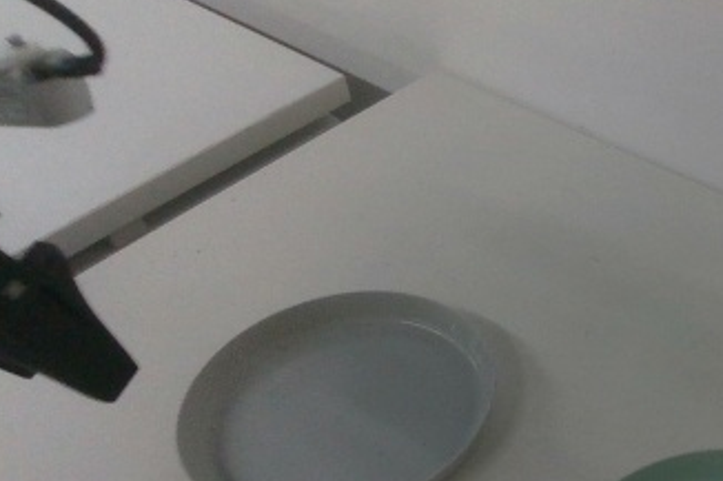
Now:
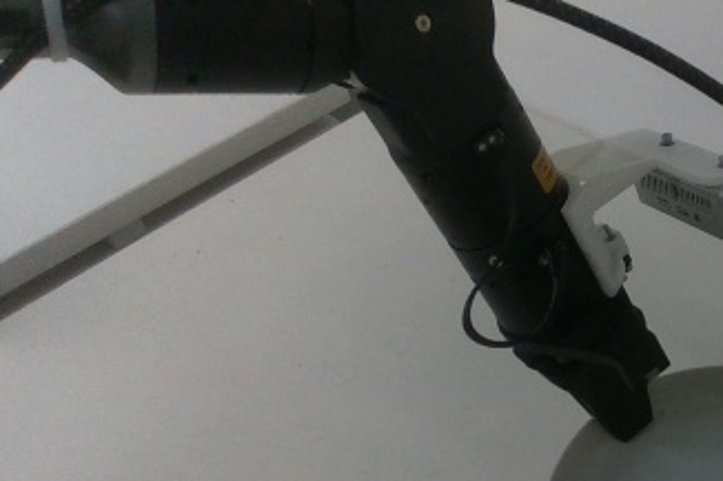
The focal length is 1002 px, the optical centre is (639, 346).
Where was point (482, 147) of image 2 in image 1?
moved
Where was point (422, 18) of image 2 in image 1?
moved
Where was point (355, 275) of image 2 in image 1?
[356, 276]
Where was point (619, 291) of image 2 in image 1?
moved
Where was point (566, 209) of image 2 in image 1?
moved
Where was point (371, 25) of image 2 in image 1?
moved
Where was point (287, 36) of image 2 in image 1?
moved
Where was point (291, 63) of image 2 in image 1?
moved
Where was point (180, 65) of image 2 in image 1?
moved
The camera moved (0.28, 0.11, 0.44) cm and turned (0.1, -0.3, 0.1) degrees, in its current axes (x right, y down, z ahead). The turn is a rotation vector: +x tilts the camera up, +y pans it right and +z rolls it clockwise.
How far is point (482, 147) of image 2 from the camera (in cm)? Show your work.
In image 1: it moved, so can't triangulate
Estimated depth ≈ 37.8 cm
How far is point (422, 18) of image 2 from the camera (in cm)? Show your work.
In image 1: it moved, so can't triangulate
Estimated depth ≈ 34.2 cm
